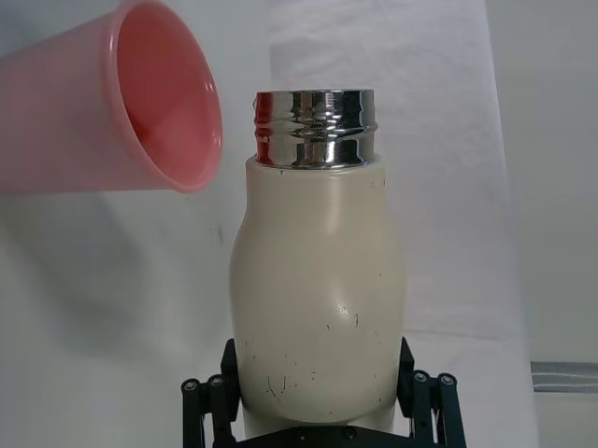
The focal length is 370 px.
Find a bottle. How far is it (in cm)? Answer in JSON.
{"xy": [319, 274], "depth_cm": 11.5}
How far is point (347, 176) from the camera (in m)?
0.112
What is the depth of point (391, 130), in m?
0.522
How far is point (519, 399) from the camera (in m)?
0.452
